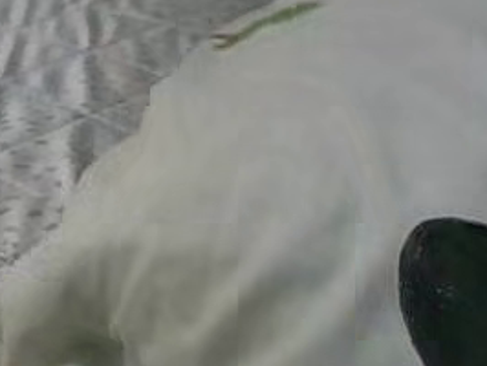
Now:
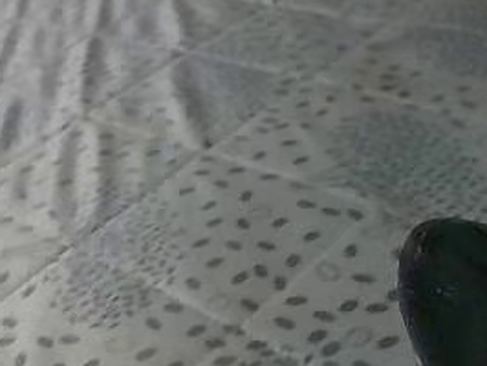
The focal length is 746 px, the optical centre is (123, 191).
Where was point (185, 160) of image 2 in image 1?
hidden
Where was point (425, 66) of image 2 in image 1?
hidden
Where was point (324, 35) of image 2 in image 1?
hidden
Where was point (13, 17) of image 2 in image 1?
out of view
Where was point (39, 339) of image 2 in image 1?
out of view
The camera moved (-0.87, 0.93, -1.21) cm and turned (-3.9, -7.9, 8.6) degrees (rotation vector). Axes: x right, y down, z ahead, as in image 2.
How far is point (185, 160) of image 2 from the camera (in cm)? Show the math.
In image 1: hidden, so can't triangulate
Depth ~ 41.6 cm
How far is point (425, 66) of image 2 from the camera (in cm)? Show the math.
In image 1: hidden, so can't triangulate
Depth ~ 45.2 cm
